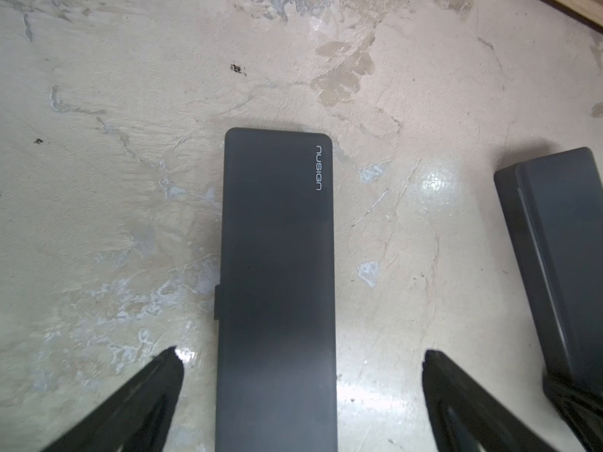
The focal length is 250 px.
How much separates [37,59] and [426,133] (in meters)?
0.276

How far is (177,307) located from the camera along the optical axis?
0.162 metres

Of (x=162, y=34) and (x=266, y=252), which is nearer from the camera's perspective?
(x=266, y=252)

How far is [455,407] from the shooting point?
0.258 ft

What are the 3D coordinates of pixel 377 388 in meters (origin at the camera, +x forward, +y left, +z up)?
(0.177, -0.053, -0.105)

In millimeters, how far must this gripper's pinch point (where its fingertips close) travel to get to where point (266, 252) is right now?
65

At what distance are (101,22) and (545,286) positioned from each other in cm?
36.1

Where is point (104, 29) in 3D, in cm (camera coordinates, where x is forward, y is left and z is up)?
(17.0, 13.3, 12.5)

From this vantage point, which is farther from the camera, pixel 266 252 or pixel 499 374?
pixel 499 374

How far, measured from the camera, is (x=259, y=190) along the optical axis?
0.151 meters

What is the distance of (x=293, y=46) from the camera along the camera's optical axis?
191 millimetres

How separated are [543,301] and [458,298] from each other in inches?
2.52

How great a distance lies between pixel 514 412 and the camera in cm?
19.2

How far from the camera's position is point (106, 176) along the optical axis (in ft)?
0.534

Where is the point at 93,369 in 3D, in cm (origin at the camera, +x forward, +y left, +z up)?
(15.1, 12.1, -7.9)

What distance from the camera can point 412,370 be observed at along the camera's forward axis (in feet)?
0.596

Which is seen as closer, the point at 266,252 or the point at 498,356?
the point at 266,252

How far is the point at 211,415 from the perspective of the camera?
159mm

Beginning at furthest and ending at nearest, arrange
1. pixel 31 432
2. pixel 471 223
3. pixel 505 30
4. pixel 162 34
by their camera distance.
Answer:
pixel 505 30 → pixel 471 223 → pixel 162 34 → pixel 31 432

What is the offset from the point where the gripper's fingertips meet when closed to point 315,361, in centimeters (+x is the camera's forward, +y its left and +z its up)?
(5.0, -0.7, -2.4)

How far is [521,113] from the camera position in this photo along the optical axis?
0.719 feet

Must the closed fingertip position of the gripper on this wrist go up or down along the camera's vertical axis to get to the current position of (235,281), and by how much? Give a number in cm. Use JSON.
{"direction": "up", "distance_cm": 1.9}

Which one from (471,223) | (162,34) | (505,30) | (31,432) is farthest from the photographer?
(505,30)

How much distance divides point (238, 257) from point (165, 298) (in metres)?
0.058

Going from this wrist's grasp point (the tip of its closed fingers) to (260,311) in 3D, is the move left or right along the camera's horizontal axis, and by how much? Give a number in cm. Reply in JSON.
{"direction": "left", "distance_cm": 2.4}

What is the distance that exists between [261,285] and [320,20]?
0.638ft
